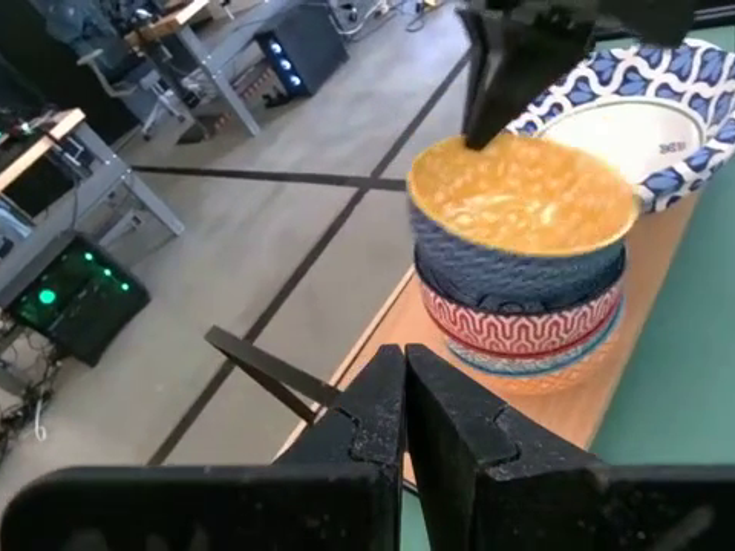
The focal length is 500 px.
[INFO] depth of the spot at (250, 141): 10.7 feet.
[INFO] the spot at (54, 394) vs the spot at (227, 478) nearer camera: The spot at (227, 478).
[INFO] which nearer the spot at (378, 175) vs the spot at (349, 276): The spot at (349, 276).
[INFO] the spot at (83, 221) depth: 9.0 feet.
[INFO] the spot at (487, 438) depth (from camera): 0.2 feet.
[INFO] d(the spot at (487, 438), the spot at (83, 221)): 10.3 feet.
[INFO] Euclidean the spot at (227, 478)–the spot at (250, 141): 11.2 feet.
